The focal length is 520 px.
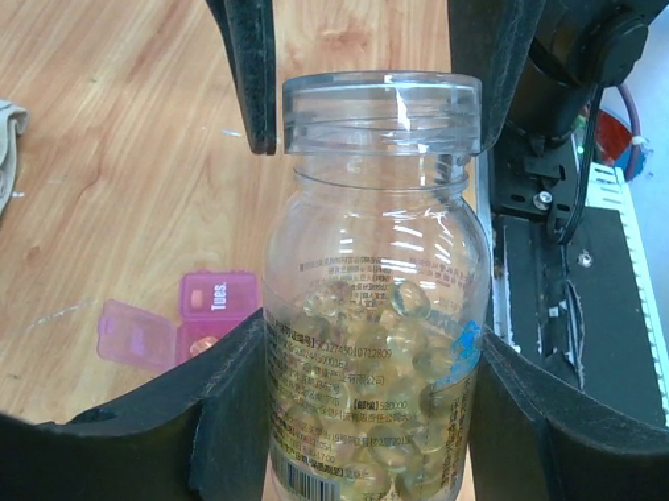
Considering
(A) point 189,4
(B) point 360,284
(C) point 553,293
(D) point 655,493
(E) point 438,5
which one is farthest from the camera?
(E) point 438,5

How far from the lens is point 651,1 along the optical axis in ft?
0.944

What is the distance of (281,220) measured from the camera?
0.350 feet

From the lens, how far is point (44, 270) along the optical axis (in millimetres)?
293

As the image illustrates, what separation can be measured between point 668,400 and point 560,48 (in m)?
0.227

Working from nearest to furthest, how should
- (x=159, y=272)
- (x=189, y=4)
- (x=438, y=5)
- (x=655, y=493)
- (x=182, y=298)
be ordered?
(x=655, y=493)
(x=182, y=298)
(x=159, y=272)
(x=189, y=4)
(x=438, y=5)

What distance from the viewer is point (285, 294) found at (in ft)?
0.339

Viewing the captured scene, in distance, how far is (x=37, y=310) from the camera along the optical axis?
280 mm

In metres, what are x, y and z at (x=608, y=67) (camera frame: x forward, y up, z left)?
(0.302, 0.112, -0.167)

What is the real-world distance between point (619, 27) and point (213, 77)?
27.6 centimetres

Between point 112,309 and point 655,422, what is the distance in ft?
0.993

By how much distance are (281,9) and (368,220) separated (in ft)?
1.358

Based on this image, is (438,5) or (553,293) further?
(438,5)

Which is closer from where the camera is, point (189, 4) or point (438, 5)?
point (189, 4)

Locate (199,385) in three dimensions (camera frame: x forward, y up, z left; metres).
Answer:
(0.092, -0.024, 0.023)

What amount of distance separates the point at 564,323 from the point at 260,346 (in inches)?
10.17

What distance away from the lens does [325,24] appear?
0.449 meters

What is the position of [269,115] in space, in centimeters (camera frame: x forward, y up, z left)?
(10.0, 2.6, 1.2)

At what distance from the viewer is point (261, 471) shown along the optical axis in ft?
0.400

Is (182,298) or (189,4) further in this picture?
(189,4)

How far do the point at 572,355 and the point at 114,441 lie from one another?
1.003 ft

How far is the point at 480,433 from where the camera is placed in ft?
0.371

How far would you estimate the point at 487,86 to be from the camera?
10.6 centimetres
